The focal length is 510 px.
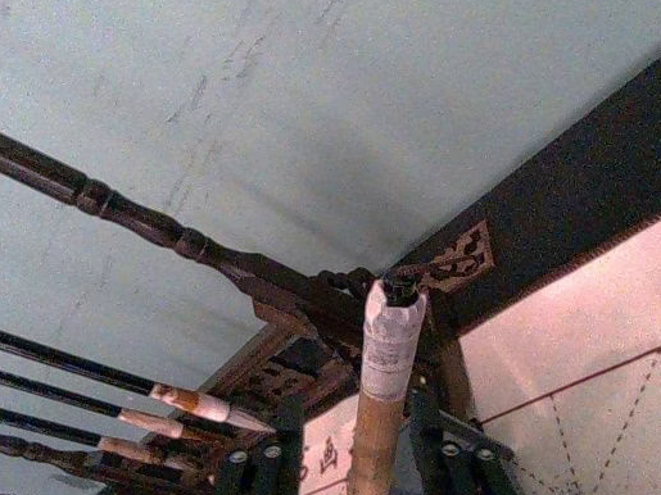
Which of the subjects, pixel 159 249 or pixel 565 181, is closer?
pixel 565 181

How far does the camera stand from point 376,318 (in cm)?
12.5

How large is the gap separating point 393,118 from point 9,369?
486mm

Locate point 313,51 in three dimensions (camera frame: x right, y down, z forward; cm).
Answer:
(-0.9, -10.3, 26.6)

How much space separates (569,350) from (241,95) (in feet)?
0.70

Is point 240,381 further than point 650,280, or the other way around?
point 240,381

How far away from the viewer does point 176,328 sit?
0.47 meters

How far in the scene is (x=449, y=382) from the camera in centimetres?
25.6

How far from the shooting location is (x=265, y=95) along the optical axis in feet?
0.94

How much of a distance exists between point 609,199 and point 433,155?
0.11 m

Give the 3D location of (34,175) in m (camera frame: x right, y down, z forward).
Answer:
(-0.106, -0.026, 0.181)

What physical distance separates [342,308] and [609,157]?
0.518 ft

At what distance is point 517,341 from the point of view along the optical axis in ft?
0.83

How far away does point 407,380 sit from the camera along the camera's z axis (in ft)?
0.48

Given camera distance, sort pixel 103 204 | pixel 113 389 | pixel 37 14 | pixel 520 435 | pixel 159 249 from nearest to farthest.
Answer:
pixel 103 204 < pixel 520 435 < pixel 37 14 < pixel 159 249 < pixel 113 389

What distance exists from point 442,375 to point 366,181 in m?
0.14

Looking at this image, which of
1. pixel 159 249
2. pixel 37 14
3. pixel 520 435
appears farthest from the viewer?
pixel 159 249

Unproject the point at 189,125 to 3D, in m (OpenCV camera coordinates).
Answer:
(-0.083, -0.073, 0.300)

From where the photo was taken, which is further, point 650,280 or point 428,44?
point 428,44

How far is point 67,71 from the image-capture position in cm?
27.5

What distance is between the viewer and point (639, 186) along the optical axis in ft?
0.77

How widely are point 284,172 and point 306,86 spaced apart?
2.48 inches

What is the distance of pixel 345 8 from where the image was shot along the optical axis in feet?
0.82
